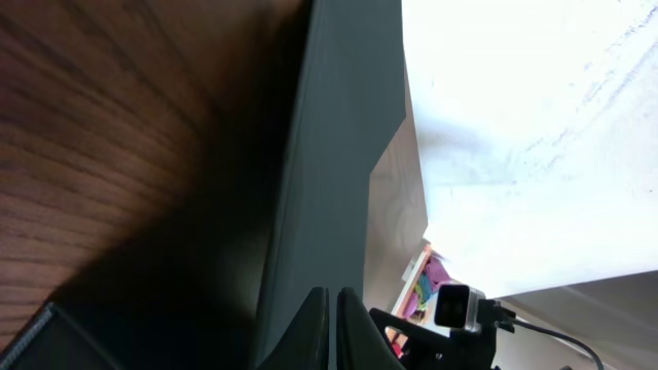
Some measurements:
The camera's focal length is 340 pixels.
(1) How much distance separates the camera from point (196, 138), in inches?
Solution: 5.3 inches
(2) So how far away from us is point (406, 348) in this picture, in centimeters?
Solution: 28.8 centimeters
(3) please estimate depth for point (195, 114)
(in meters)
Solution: 0.130 meters
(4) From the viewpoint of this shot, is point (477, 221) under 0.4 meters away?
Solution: No
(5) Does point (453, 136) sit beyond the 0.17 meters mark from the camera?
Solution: Yes
